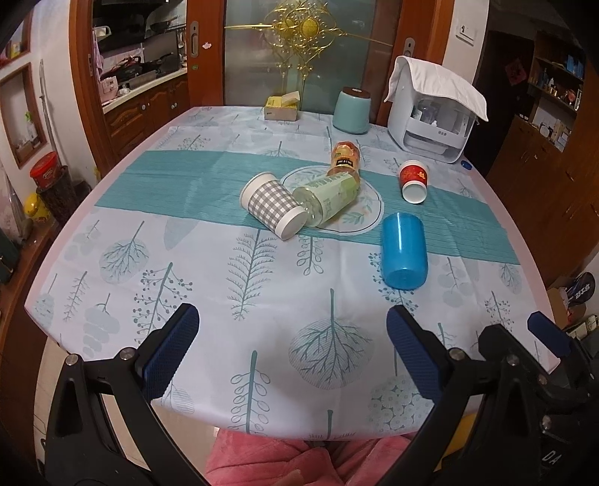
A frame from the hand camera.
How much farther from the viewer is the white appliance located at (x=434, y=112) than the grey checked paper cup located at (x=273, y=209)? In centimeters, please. About 25.0 cm.
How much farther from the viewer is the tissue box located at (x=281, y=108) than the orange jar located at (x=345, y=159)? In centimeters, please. About 27.2 cm.
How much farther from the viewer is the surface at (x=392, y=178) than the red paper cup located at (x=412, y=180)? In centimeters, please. About 10.8 cm.
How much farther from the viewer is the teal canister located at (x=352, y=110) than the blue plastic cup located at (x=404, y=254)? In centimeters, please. About 38.2 cm.
